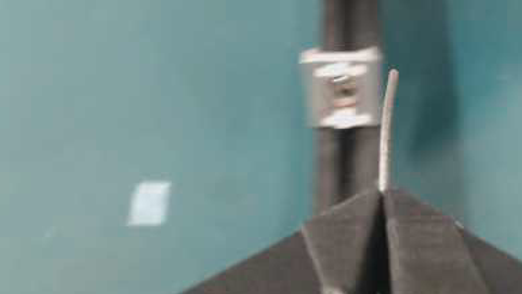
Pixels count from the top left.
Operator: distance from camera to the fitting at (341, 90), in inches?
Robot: about 9.7 inches
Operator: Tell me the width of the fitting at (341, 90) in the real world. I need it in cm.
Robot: about 2.0 centimetres
